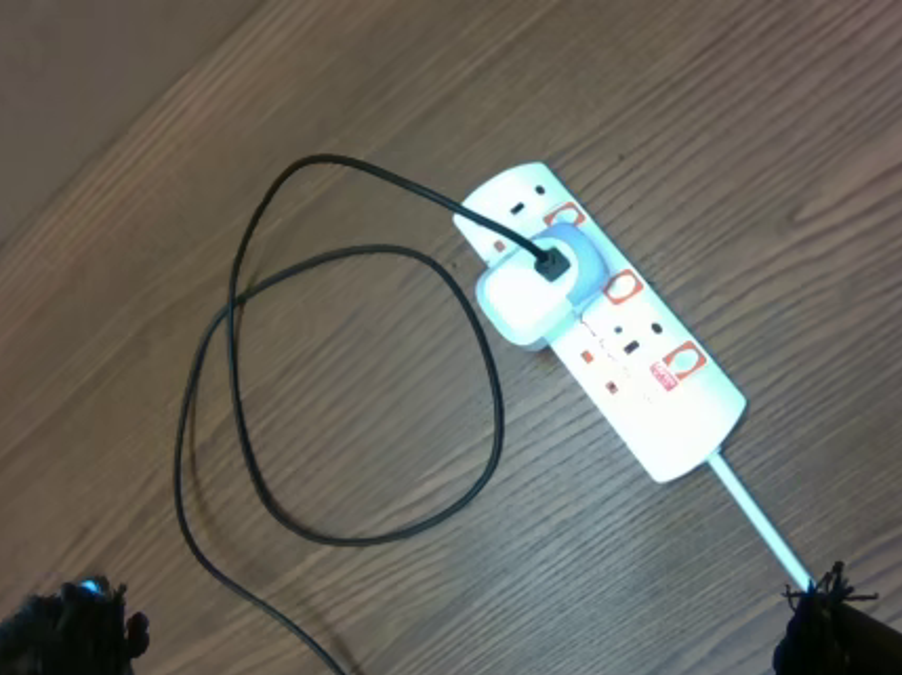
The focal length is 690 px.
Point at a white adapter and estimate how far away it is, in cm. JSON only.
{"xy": [593, 314], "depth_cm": 38.7}
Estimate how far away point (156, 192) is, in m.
0.534
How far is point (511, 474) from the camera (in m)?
0.418
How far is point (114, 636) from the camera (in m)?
0.093
